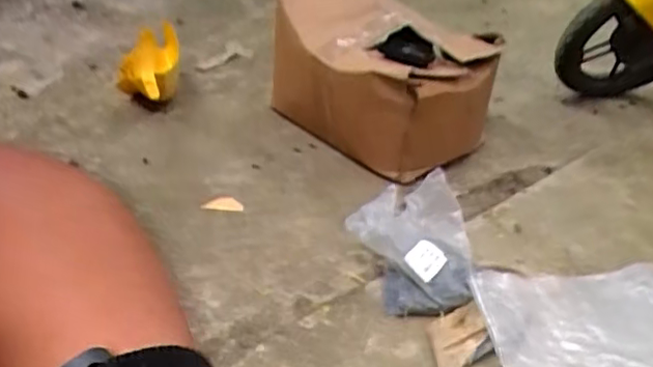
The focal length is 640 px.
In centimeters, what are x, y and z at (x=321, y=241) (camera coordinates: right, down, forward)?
(-0.8, 9.7, 107.7)

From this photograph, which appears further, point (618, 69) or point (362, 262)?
point (618, 69)

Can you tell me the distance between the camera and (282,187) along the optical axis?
121.7 centimetres

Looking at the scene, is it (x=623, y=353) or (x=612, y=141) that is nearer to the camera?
(x=623, y=353)

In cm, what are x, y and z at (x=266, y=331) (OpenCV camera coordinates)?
(-8.5, 21.0, 90.6)

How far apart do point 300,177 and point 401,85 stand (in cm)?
27.7

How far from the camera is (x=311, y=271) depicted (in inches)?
40.05

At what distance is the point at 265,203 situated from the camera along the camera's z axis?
3.868 feet

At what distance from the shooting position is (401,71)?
45.87 inches

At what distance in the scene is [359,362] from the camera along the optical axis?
86.1cm

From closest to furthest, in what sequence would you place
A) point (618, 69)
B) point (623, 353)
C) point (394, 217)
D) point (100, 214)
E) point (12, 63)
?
1. point (100, 214)
2. point (623, 353)
3. point (394, 217)
4. point (618, 69)
5. point (12, 63)

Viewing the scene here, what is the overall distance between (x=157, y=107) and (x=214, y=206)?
0.427 m

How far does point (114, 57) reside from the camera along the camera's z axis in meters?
1.814

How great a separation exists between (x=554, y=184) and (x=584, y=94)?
0.473 m

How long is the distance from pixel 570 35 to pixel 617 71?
226mm

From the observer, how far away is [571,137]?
1.373m

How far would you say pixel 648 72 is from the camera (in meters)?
1.511

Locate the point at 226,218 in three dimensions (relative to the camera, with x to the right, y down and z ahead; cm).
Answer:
(-17.8, 6.2, 112.8)

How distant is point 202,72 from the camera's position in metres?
1.732

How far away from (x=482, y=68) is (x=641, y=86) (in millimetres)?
567

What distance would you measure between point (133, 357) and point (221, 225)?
0.926 m

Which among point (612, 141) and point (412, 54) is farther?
point (612, 141)

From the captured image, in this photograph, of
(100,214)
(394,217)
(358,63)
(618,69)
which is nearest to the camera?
(100,214)
